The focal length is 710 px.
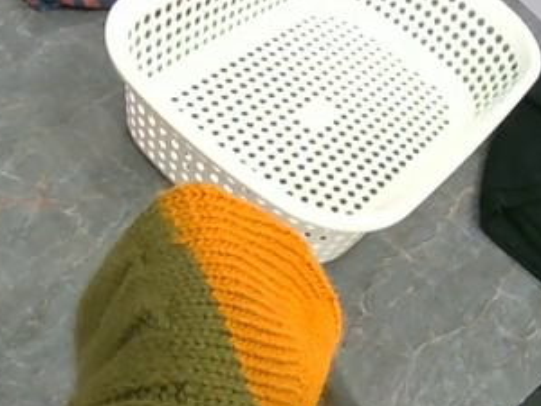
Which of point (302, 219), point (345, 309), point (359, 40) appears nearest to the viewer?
point (302, 219)

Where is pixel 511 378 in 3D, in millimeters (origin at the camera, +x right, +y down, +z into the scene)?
(174, 127, 495)

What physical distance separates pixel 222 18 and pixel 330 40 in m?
0.12

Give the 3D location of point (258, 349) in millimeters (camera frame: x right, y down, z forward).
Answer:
(-1, 18, 87)

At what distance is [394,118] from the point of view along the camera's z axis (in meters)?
0.63

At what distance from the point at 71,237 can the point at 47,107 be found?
0.11m

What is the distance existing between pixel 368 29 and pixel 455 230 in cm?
23.0

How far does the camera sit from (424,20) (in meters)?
0.68

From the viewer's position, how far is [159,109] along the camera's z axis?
1.413 ft

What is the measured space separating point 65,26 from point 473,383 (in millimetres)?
415

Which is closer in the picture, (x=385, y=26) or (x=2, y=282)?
(x=2, y=282)

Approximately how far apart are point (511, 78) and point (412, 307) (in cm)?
23.8

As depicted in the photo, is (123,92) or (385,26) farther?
(385,26)

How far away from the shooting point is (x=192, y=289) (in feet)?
0.29

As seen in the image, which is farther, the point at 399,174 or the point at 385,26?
the point at 385,26

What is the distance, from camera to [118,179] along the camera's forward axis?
1.645ft

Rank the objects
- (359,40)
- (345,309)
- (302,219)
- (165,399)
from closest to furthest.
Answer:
(165,399)
(302,219)
(345,309)
(359,40)

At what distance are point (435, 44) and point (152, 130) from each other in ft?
1.07

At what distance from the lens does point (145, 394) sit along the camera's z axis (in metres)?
0.08

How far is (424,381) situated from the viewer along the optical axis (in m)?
0.47

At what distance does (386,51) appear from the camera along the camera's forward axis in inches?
26.80

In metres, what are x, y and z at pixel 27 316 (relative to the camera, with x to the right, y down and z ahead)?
(-0.144, 0.068, 0.419)

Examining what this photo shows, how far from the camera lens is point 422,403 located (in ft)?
1.51
